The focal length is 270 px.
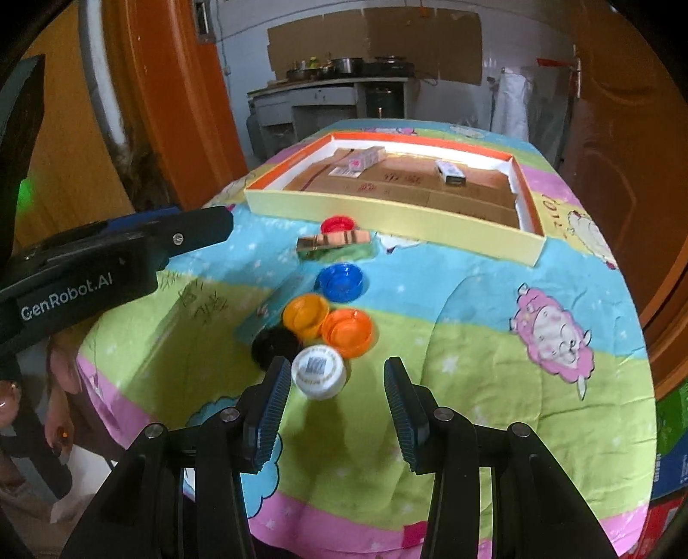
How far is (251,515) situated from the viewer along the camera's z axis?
0.10 metres

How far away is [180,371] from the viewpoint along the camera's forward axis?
159mm

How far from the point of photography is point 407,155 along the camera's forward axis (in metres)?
0.36

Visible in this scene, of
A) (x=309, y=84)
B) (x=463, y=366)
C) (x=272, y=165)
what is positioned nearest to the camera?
(x=463, y=366)

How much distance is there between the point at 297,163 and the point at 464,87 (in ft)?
6.53

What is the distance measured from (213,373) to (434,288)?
164 millimetres

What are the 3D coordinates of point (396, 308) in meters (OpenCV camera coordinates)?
(0.038, 0.009, 0.175)

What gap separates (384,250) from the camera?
0.22 meters

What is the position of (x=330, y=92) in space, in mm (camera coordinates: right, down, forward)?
(-54, -1336, 1385)

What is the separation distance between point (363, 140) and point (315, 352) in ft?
1.22

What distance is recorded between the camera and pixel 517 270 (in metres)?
0.18

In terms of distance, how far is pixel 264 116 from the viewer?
1.67 metres

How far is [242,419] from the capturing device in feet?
0.25

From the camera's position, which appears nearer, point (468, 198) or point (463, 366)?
point (463, 366)

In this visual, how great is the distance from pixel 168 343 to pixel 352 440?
155 millimetres

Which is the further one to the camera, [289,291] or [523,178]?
[523,178]

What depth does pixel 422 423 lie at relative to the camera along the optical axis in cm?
7.2

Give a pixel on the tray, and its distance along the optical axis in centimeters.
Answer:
[387, 215], 21.6 centimeters
